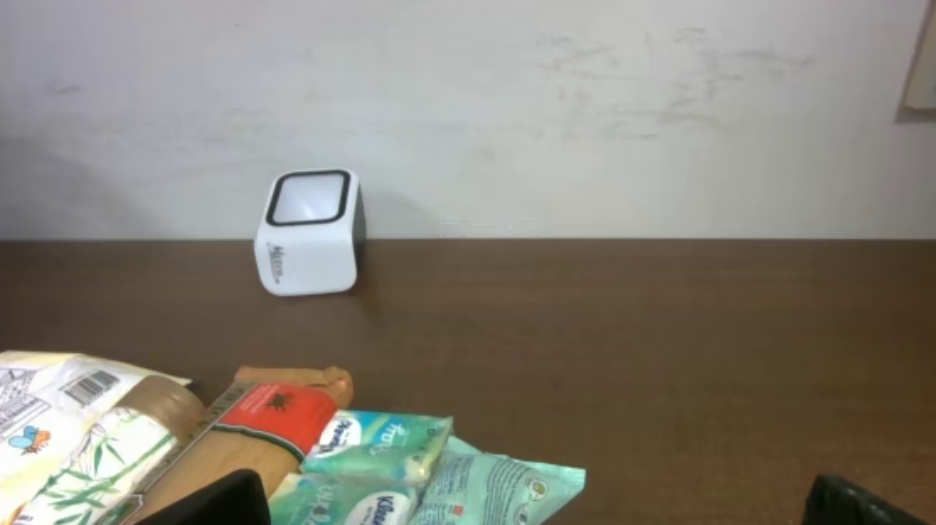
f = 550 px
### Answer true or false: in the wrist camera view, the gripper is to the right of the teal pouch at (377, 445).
True

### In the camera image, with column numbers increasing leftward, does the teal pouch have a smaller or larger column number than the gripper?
Larger

